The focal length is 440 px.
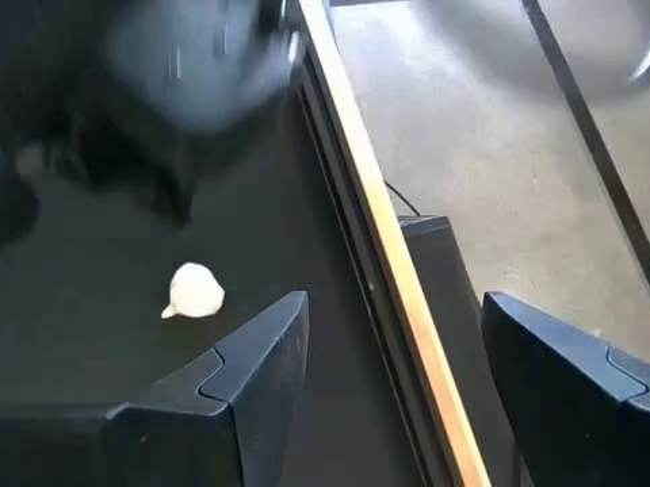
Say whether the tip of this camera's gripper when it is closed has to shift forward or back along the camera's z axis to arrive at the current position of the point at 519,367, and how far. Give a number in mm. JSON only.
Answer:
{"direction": "back", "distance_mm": 22}

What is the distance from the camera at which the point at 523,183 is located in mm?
1319

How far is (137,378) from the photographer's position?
291 millimetres

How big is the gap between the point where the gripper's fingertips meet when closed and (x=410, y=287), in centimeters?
21.2

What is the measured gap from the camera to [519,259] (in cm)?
124.8

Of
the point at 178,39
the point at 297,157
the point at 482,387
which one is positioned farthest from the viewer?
the point at 482,387

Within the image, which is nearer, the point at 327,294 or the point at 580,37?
the point at 327,294

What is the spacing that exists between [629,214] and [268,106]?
1.546m

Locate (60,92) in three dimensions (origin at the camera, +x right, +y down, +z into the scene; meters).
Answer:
(-0.097, -0.056, 0.171)

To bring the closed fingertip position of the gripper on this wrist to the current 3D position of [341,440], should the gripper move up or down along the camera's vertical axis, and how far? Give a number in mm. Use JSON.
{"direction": "down", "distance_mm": 112}

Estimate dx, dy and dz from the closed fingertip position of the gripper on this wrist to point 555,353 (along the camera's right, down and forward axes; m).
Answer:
(0.020, 0.001, -0.034)

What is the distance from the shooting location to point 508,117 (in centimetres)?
138.3

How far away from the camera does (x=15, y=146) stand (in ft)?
0.535

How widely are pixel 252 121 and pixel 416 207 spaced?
1128 mm

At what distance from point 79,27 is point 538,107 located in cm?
153.2

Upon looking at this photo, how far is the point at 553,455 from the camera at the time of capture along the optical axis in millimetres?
74

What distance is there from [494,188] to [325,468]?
1181 mm

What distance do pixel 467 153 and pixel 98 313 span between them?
4.017ft

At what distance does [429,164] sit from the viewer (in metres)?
1.294

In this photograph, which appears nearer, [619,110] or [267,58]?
[267,58]

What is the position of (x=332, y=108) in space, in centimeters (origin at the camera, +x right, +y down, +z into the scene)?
(0.6, -10.5, 34.3)

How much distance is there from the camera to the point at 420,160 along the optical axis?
129.4 cm

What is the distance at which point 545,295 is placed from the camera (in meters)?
1.225

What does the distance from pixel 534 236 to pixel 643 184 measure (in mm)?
484

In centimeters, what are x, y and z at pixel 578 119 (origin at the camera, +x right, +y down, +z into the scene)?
(86.2, -42.2, 141.5)

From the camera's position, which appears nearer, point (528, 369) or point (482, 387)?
point (528, 369)

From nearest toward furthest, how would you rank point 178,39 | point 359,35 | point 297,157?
1. point 178,39
2. point 297,157
3. point 359,35
